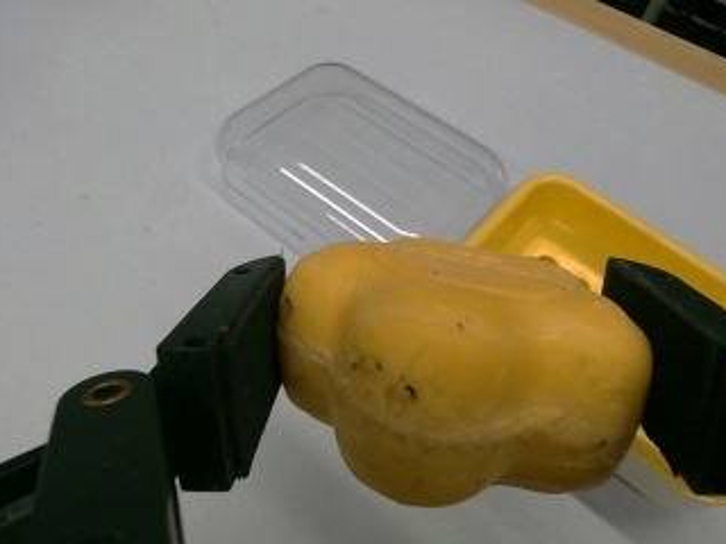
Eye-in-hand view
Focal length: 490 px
Question: What's the camera depth reading for the point at [461, 139]?
1) 0.44 m
2) 0.28 m
Answer: 2) 0.28 m

Question: What's the camera depth reading for the point at [720, 289]?
1) 0.37 m
2) 0.71 m
3) 0.19 m
Answer: 3) 0.19 m

Question: What's the camera depth reading for the point at [243, 51]?
1) 0.15 m
2) 0.31 m
Answer: 2) 0.31 m

Question: What's the camera depth reading for the point at [62, 64]?
1) 0.29 m
2) 1.01 m
3) 0.54 m
Answer: 1) 0.29 m

Question: What's the camera depth reading for the point at [57, 241]?
1) 0.49 m
2) 0.23 m
3) 1.05 m
4) 2.26 m
Answer: 2) 0.23 m

Question: What's the camera depth reading for the point at [575, 209]?
1) 1.51 m
2) 0.41 m
3) 0.79 m
4) 0.22 m
Answer: 4) 0.22 m

